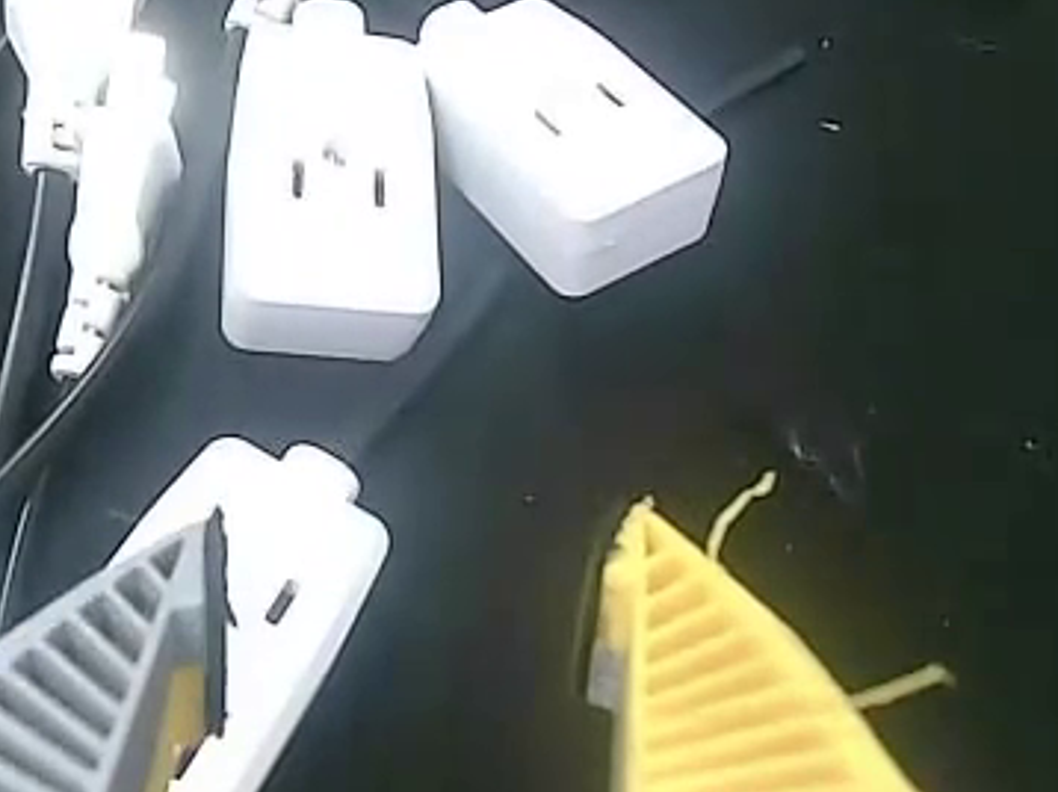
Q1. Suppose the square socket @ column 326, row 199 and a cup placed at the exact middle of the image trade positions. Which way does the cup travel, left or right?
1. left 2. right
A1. 1.

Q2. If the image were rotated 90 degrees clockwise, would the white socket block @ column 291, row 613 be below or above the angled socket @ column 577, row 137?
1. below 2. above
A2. 2.

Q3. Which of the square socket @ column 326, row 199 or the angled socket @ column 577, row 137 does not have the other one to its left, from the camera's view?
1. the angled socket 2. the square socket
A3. 2.

